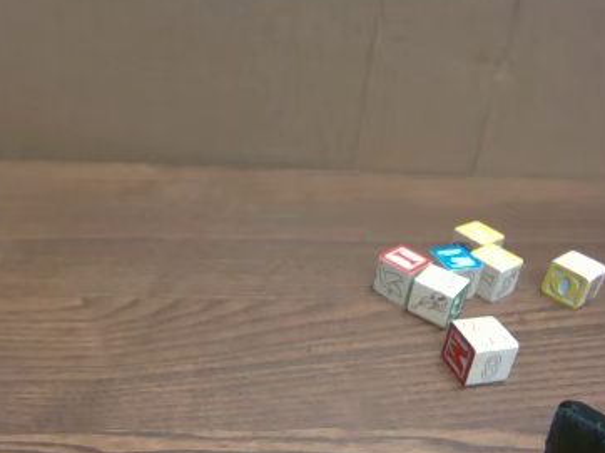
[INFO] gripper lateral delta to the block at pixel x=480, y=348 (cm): 13.5 right
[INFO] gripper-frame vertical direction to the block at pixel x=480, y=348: down
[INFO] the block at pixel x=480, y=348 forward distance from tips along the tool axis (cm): 19.3
